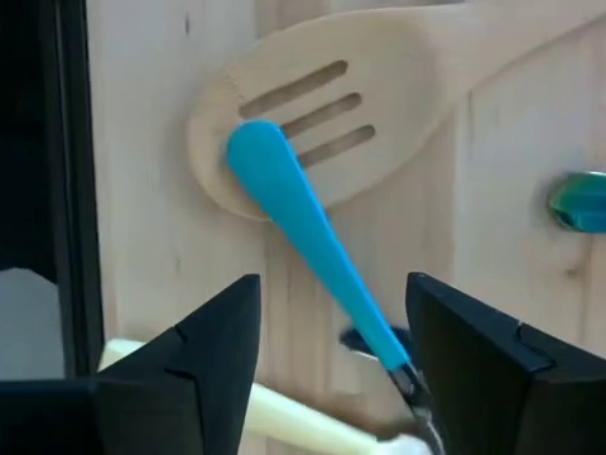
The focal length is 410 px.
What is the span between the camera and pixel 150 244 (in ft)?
0.53

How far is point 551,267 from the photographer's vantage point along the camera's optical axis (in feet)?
0.46

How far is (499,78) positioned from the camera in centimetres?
13.6

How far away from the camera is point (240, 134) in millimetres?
144

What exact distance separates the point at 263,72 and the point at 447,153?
2.80 inches

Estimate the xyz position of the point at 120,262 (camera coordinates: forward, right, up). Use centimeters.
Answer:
(16.5, -7.3, -1.4)

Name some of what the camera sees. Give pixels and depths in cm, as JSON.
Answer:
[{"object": "slotted wooden spatula", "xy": [320, 109], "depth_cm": 14.7}, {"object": "cream handle", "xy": [280, 411], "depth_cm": 15.6}, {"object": "blue utensil", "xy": [312, 259], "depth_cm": 14.5}]

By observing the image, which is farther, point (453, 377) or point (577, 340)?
point (577, 340)

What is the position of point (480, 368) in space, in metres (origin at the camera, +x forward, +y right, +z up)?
(0.074, 0.032, -0.025)

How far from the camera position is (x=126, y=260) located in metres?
0.17

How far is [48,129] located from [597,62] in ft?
0.65

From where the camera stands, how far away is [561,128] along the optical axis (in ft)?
0.44

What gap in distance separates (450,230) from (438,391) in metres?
0.07

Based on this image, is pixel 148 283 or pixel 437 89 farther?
pixel 148 283

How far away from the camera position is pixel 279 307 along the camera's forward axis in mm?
157

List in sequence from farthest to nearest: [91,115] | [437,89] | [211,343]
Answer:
[91,115], [437,89], [211,343]

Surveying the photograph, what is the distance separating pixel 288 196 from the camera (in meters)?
0.14
